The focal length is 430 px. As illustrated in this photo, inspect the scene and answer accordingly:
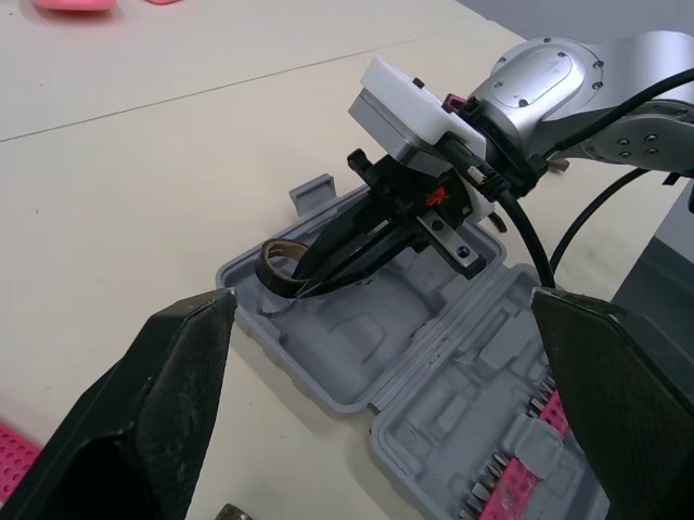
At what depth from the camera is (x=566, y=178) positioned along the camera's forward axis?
459 mm

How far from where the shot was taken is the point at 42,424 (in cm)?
20.4

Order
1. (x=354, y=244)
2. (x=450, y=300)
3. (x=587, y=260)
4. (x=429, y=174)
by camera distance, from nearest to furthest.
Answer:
(x=429, y=174)
(x=354, y=244)
(x=450, y=300)
(x=587, y=260)

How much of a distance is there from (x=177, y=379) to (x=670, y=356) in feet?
0.249

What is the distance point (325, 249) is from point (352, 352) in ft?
0.227

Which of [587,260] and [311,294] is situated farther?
[587,260]

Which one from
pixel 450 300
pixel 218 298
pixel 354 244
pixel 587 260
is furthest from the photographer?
pixel 587 260

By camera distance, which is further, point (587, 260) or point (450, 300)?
point (587, 260)

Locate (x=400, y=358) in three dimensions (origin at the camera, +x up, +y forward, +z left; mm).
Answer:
(-59, 259, -29)

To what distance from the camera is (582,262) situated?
1.241 feet

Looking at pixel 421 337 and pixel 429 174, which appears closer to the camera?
pixel 429 174

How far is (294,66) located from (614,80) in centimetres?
35.1

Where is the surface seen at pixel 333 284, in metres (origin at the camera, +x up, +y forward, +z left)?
(-0.014, 0.254, 0.011)

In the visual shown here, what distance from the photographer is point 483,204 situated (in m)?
0.222

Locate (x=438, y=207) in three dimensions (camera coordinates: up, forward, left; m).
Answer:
(0.027, 0.220, -0.044)

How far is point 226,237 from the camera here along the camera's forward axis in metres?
0.300

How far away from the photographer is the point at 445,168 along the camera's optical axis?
20.1 centimetres

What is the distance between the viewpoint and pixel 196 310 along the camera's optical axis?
79mm

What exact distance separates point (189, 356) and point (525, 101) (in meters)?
0.214

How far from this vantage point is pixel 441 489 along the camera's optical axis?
22.5cm

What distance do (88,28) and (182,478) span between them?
517 millimetres

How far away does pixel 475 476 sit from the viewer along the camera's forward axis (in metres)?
0.235

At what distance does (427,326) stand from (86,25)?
0.461 m
